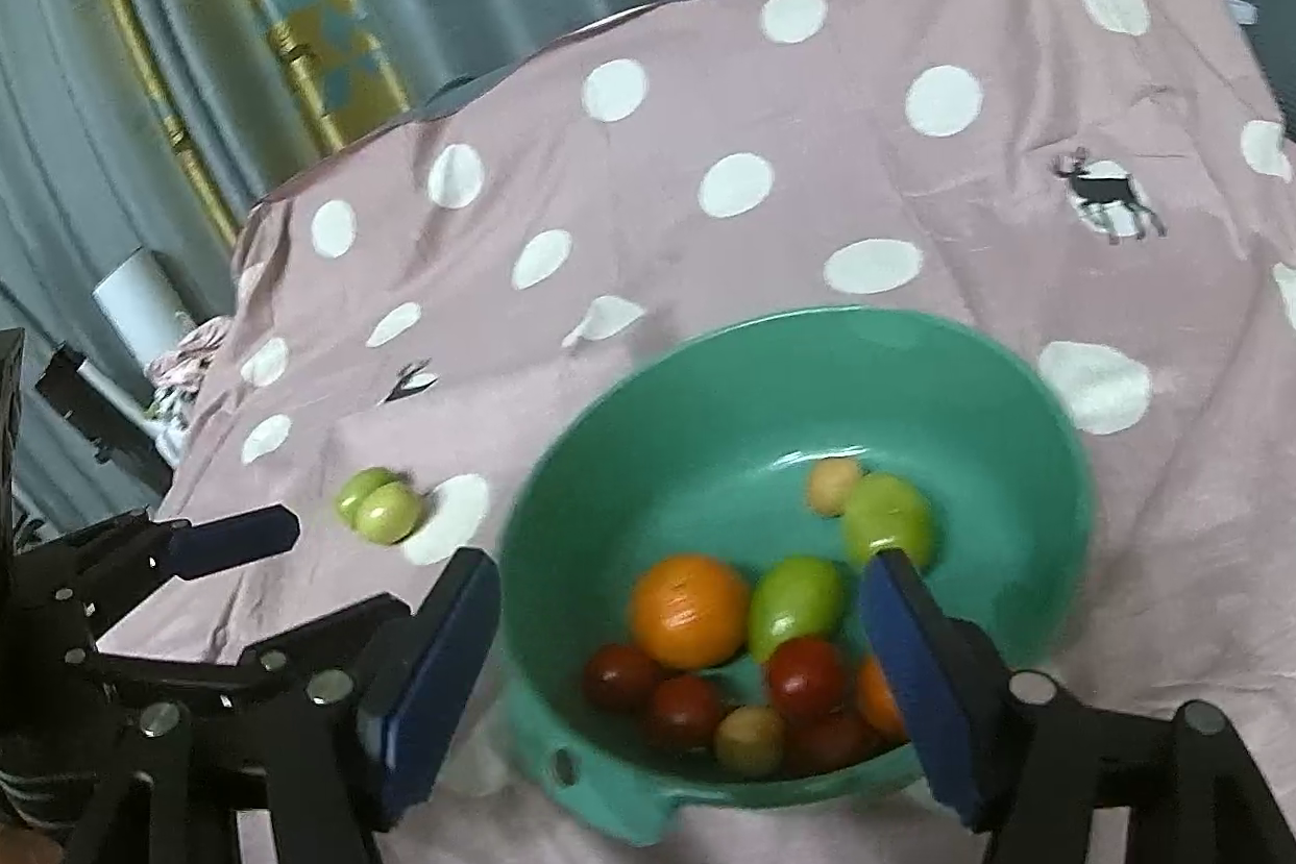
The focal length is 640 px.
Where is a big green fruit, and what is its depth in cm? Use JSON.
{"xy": [802, 591], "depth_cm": 22.2}
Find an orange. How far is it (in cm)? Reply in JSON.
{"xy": [686, 615], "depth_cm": 22.4}
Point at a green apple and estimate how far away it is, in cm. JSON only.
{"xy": [883, 516], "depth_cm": 23.5}
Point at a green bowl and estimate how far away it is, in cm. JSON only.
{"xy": [698, 454], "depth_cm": 30.2}
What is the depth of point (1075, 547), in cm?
14.8
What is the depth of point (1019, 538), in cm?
21.8
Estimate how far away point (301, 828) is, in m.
0.047
